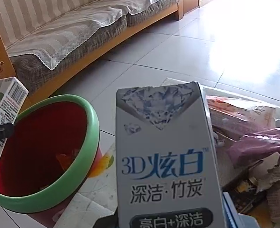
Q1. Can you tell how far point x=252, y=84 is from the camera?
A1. Measured from the camera, point x=252, y=84 is 114.2 centimeters away.

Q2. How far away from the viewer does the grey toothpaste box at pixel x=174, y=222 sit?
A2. The scene depth at the grey toothpaste box at pixel x=174, y=222 is 8.0 centimeters.

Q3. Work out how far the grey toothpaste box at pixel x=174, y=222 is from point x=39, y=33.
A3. The vector from the grey toothpaste box at pixel x=174, y=222 to point x=39, y=33 has a length of 145.5 centimeters.

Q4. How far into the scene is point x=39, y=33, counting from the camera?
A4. The camera is separated from point x=39, y=33 by 123.1 centimeters.

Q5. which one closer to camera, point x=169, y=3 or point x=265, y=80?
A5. Of point x=169, y=3 and point x=265, y=80, the shallower in depth is point x=265, y=80.

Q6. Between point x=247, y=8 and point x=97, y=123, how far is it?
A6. The 3D distance between point x=97, y=123 and point x=247, y=8 comes to 302.8 centimeters.

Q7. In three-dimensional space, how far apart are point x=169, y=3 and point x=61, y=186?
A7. Point x=61, y=186 lies at a distance from point x=169, y=3 of about 191.9 centimeters.

